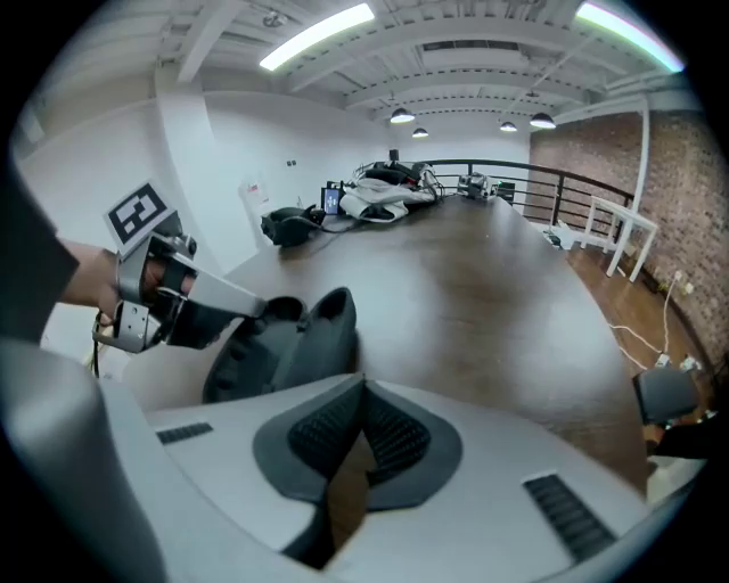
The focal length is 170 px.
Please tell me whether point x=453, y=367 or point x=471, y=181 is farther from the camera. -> point x=471, y=181
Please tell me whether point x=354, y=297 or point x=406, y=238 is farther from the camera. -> point x=406, y=238
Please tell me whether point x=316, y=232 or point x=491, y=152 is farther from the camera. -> point x=491, y=152
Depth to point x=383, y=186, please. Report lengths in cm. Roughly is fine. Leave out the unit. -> 44
